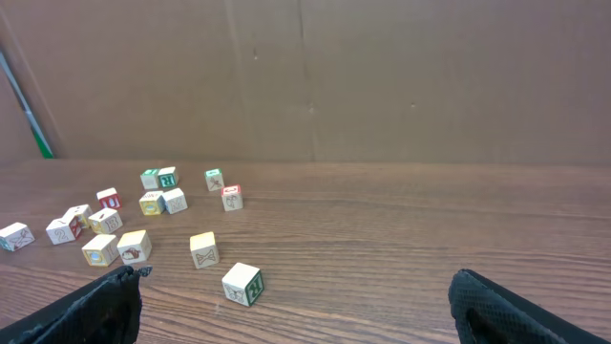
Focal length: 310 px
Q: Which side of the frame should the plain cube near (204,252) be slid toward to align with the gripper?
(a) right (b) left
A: a
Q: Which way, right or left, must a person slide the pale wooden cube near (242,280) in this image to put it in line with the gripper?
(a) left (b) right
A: b
